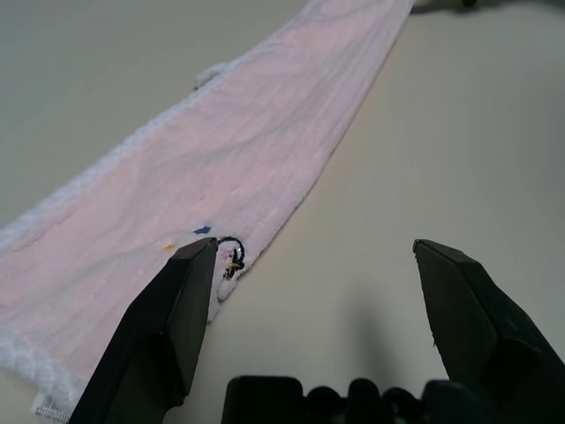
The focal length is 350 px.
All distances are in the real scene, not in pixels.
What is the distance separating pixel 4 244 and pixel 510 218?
27.7 centimetres

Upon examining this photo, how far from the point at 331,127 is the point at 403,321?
142 millimetres

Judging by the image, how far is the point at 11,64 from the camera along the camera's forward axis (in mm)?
317

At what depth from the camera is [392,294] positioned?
0.163 metres

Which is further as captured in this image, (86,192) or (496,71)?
(496,71)

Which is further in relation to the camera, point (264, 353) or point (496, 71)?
point (496, 71)

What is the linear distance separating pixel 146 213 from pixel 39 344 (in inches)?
3.15

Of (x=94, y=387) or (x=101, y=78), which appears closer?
(x=94, y=387)

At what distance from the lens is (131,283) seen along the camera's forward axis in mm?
169

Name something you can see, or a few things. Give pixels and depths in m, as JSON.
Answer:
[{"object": "dark embroidered motif", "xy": [231, 255], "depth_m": 0.174}]

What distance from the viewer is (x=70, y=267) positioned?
0.578ft

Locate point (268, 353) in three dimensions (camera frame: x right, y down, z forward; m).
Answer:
(-0.006, 0.059, 0.147)

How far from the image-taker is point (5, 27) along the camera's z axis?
1.214 ft

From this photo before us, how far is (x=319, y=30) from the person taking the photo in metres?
0.352

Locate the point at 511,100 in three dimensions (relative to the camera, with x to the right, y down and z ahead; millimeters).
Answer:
(177, -89, 266)

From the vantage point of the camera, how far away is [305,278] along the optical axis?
0.170 m

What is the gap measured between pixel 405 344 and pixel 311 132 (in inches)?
5.87

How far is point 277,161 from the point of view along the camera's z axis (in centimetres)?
22.3
